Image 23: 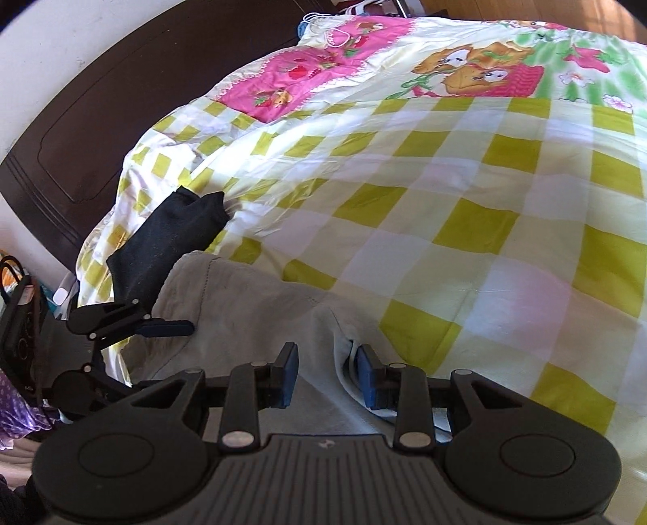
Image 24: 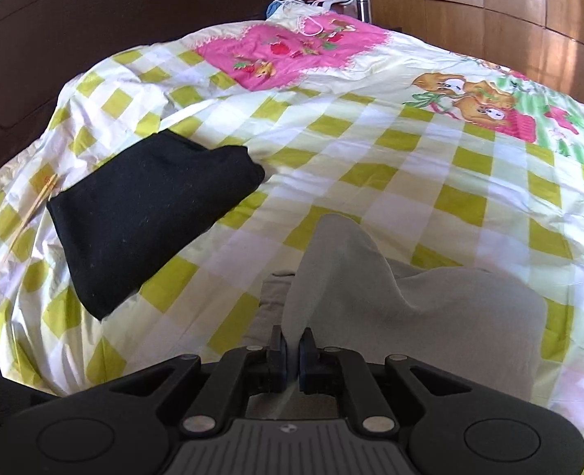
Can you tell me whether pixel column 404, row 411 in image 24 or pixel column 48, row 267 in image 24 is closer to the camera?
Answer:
For pixel column 404, row 411 in image 24 versus pixel column 48, row 267 in image 24, closer to the camera is pixel column 404, row 411 in image 24.
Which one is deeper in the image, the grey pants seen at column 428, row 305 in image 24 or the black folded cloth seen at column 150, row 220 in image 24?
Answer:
Of the black folded cloth seen at column 150, row 220 in image 24 and the grey pants seen at column 428, row 305 in image 24, the one sitting further away is the black folded cloth.
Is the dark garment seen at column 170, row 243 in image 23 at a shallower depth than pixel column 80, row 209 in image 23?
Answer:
yes
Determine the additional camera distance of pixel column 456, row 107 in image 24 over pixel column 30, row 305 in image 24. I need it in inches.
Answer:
The front-to-back separation from pixel column 30, row 305 in image 24 back to pixel column 456, row 107 in image 24 is 8.3 in.
